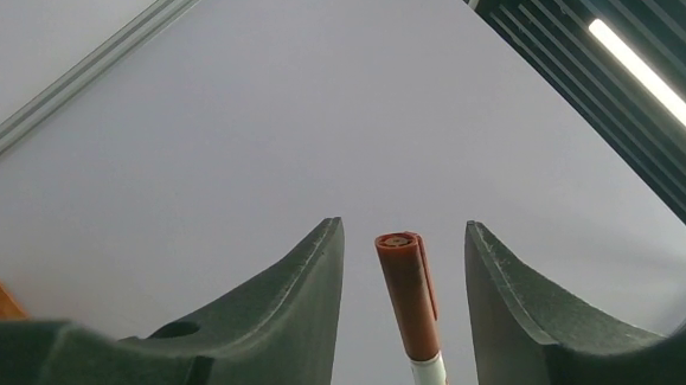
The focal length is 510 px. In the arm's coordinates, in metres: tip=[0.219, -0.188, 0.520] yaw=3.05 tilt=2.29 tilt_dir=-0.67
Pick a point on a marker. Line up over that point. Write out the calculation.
Marker: at (398, 245)
Spot straight below the gripper: (399, 236)
Offset right in the picture ≈ 0.003 m
Offset up in the picture ≈ -0.009 m
Picture right, in the arm's axes = (cos(yaw), sin(yaw)) = (cos(3.05), sin(3.05)) = (-0.996, 0.091)
Picture up, in the arm's axes = (-sin(yaw), cos(yaw)) = (-0.091, -0.996)
Move = offset right × picture right + offset up × picture up = 0.003 × (-0.996, 0.091) + (-0.009) × (-0.091, -0.996) = (-0.002, 0.009) m
New position = tip + move = (0.219, -0.188) + (-0.002, 0.009) = (0.217, -0.179) m
Length of the move = √((-0.002)² + 0.009²) = 0.009 m
Lined up to begin with (within 0.02 m)? 0.009 < 0.02, so yes
